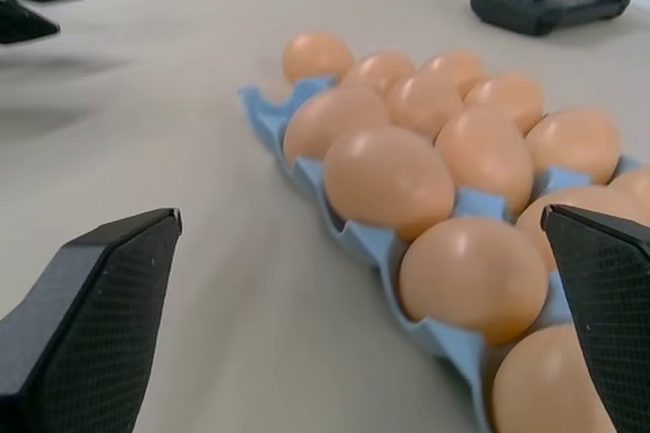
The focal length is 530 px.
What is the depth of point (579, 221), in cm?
9.1
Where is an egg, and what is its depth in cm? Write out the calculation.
Pixel: (389, 178)
Opposite edges: (325, 157), (453, 200)
Apparent size = √((453 - 325)² + (200 - 157)²) = 135 px
Actual size ≈ 5.1 cm
Depth = focal length × actual size / apparent size = 530 × 5.1 / 135 = 20.0 cm
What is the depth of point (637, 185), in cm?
21.2
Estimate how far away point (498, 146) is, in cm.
22.2
